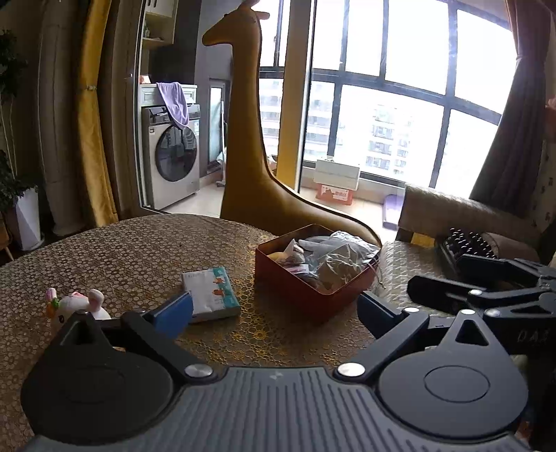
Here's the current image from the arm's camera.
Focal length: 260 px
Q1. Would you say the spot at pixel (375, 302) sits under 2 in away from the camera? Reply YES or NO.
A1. NO.

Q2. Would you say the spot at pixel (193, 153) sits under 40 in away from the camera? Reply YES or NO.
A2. NO.

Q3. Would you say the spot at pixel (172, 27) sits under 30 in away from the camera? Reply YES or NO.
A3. NO.

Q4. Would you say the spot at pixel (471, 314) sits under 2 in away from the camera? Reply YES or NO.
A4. NO.

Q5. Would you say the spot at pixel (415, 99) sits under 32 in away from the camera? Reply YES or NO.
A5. NO.

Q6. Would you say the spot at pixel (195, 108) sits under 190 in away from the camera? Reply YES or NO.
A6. YES.

